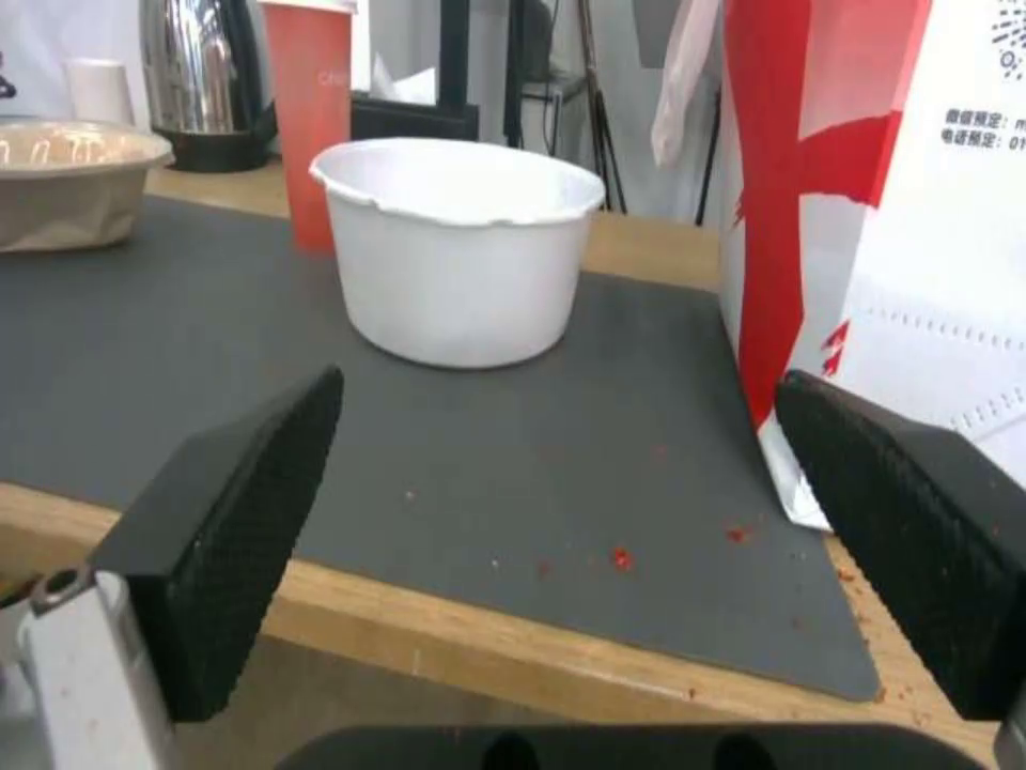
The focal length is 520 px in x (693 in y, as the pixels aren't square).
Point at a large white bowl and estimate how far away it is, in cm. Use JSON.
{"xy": [461, 236], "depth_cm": 32.4}
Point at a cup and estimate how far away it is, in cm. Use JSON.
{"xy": [97, 81], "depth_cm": 71.1}
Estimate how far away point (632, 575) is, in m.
0.243
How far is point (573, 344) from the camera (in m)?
0.430
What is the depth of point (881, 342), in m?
0.244
